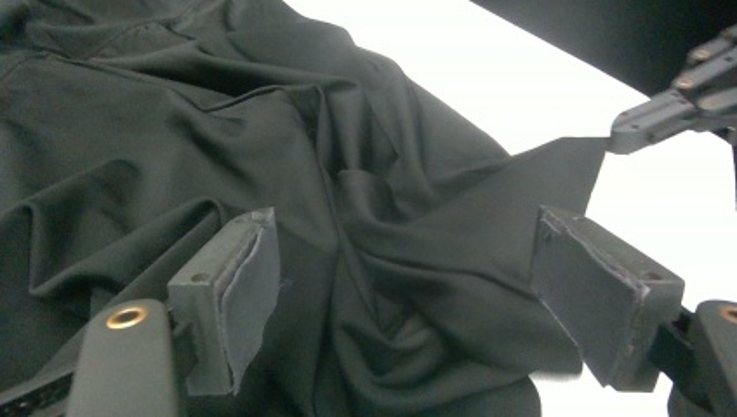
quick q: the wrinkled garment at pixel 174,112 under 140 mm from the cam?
no
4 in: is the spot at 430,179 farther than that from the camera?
yes
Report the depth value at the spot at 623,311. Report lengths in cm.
~6.7 cm
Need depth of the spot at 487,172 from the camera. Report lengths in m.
~0.229 m
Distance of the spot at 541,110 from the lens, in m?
~0.318 m
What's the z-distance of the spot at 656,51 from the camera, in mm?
~373 mm
